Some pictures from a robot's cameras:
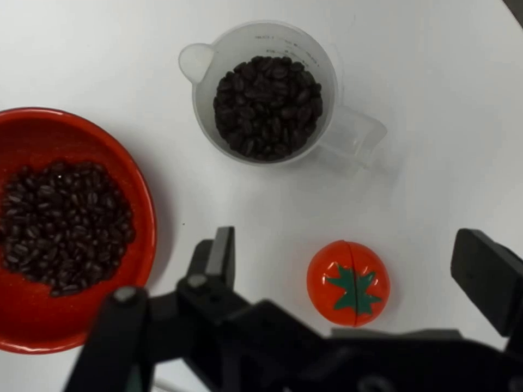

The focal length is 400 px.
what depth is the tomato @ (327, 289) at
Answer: approximately 27.0cm
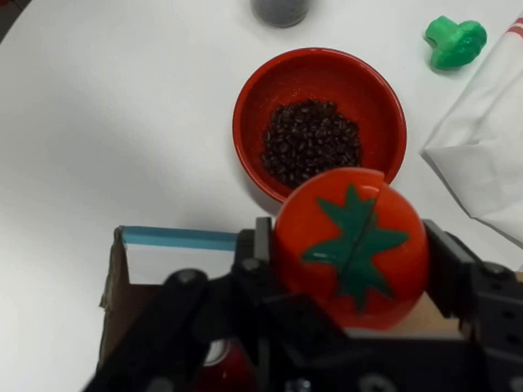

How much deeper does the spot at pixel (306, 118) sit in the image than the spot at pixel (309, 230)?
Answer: approximately 27.4cm
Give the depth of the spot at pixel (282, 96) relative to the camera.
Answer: approximately 41.4cm
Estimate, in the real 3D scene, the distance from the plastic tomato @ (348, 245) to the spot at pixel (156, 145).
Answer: approximately 31.7cm
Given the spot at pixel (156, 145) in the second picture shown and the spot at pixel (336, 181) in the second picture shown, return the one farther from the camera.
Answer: the spot at pixel (156, 145) in the second picture shown
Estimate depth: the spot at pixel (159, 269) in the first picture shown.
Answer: approximately 32.1cm
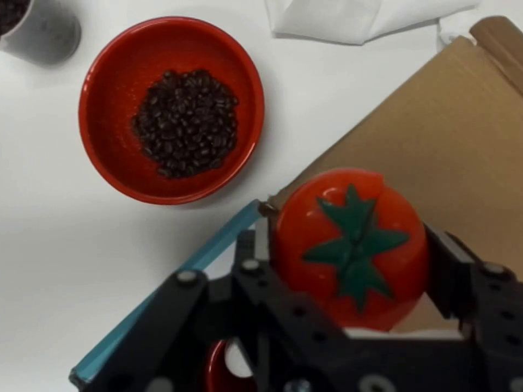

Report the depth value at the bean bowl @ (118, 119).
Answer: approximately 38.1cm
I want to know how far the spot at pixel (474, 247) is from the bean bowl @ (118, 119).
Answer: approximately 31.8cm
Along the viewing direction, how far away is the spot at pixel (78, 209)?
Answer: approximately 40.2cm
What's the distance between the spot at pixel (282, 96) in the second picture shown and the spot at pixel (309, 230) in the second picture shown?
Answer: approximately 29.5cm
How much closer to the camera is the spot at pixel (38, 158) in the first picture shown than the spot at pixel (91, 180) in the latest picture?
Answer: 9.1cm
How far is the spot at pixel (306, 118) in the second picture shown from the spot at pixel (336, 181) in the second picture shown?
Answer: approximately 27.7cm
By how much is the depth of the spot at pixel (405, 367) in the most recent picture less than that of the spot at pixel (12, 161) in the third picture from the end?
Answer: 22.0cm
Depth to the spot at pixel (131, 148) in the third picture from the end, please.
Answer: approximately 31.8cm
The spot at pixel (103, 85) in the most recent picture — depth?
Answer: approximately 36.3cm
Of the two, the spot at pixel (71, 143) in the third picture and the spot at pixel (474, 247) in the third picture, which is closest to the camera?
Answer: the spot at pixel (474, 247) in the third picture
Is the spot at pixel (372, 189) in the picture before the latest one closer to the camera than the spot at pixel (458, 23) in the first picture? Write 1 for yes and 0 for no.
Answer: 1
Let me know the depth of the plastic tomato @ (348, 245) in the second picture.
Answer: approximately 14.0cm
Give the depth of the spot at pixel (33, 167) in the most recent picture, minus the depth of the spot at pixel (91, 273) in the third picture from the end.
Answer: 9.6cm
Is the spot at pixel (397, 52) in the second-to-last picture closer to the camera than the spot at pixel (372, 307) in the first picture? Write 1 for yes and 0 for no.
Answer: 0
